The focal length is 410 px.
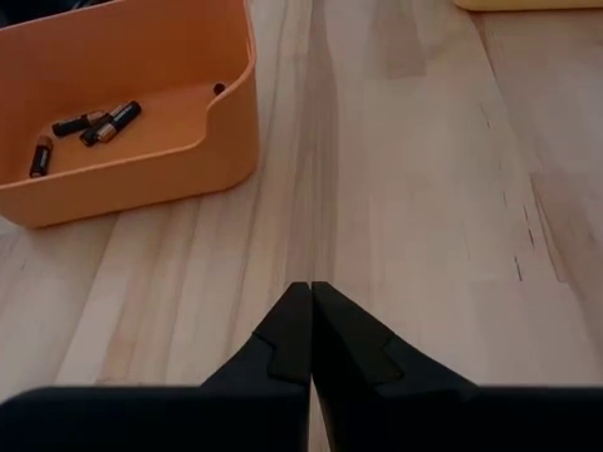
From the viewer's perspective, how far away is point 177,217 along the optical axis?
0.256m

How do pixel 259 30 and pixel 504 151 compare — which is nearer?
pixel 504 151

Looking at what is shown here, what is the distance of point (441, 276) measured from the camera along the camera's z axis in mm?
214

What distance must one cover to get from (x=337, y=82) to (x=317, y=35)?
75mm

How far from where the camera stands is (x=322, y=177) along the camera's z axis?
10.37 inches

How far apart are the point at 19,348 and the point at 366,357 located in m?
0.225

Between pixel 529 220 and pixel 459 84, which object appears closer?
pixel 529 220

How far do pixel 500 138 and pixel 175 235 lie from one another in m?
0.214

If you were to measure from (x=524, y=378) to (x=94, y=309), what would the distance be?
0.714 feet

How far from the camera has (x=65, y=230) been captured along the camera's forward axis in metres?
0.259

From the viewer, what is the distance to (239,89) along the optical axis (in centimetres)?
20.8

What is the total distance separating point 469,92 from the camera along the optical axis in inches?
11.75

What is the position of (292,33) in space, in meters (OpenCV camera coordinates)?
(-0.009, -0.178, 0.376)

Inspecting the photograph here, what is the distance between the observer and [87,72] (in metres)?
0.311

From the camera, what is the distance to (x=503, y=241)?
0.732 ft

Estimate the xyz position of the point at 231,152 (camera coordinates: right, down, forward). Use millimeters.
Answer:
(-42, -43, 238)

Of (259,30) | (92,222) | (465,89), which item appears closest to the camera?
(92,222)
